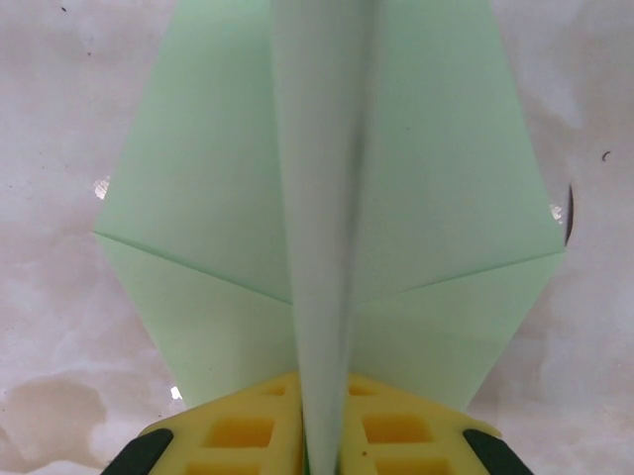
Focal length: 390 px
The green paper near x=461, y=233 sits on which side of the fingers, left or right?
right

